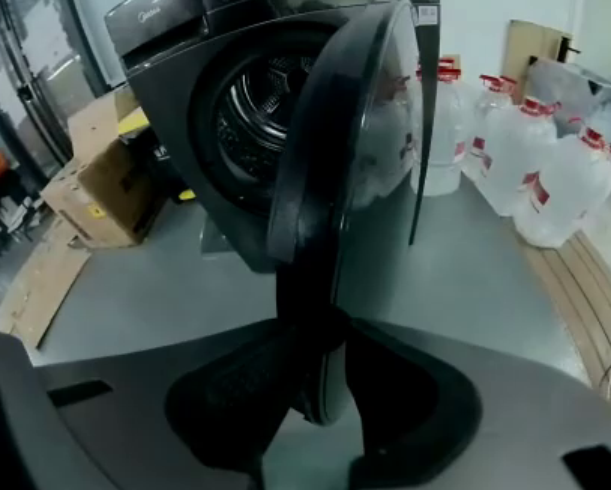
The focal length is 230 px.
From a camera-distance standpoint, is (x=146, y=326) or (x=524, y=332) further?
(x=146, y=326)

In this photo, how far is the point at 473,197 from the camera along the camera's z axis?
2.547 feet

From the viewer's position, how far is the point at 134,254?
102.5 cm

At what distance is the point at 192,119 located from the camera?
368 millimetres

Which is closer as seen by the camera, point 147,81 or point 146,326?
point 147,81

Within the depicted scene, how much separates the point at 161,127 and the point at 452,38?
1305mm

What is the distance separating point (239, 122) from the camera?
1.366 feet

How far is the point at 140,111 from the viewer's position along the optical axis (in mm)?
805

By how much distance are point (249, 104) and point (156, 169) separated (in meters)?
0.91

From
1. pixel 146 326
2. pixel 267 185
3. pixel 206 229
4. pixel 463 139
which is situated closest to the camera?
pixel 267 185

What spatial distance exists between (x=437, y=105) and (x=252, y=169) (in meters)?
0.62

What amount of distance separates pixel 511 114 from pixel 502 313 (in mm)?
684

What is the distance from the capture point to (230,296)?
0.79 meters

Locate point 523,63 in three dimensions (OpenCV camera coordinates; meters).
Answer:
(1.246, -0.998, 0.691)

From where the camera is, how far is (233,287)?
80.8cm

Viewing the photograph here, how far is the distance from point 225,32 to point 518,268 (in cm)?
100.0

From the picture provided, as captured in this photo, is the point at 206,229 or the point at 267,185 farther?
the point at 206,229

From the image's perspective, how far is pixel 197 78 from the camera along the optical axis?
30.5 centimetres

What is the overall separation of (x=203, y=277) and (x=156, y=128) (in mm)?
605

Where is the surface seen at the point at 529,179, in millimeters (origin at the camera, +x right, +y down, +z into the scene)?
(845, -216, 597)

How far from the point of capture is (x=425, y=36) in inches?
9.56

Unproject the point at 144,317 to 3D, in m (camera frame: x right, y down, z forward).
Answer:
(-0.628, 0.300, 0.806)

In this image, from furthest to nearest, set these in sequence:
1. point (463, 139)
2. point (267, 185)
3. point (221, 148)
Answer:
point (463, 139), point (267, 185), point (221, 148)
